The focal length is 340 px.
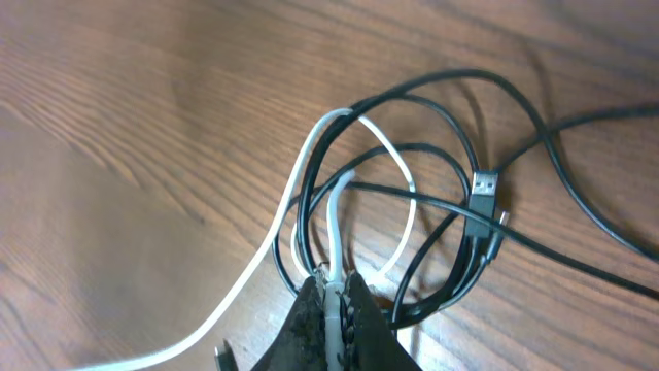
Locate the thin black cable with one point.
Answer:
(484, 190)

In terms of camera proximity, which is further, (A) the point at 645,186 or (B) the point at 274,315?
(B) the point at 274,315

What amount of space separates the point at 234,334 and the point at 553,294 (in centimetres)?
24.5

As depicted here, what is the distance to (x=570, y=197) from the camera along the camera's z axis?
19.8cm

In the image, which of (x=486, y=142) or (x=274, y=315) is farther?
(x=274, y=315)

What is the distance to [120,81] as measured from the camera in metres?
0.370

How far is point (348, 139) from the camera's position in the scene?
0.842 feet

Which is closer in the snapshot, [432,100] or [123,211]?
[432,100]

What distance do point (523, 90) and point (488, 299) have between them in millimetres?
135

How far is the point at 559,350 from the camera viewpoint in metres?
0.196

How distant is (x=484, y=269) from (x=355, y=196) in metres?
0.099

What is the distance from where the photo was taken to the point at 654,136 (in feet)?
0.602

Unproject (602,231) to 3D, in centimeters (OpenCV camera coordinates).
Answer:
(15.9, 2.7, 19.1)

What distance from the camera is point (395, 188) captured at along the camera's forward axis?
23.9 centimetres

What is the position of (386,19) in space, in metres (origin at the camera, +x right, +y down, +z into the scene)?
(0.045, -0.123, 0.249)

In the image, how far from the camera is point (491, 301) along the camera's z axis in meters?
0.212

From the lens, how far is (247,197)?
0.292 metres

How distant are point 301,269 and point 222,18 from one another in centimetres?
24.2
